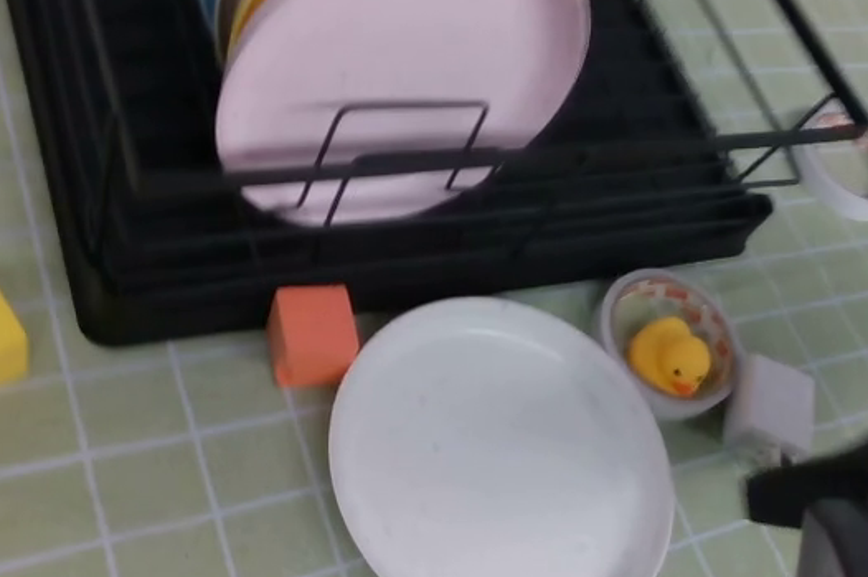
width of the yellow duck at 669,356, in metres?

0.048 metres

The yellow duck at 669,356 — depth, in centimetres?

58.6 centimetres

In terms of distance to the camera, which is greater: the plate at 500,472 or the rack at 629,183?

The rack

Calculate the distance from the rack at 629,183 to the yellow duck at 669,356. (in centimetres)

12.9 centimetres

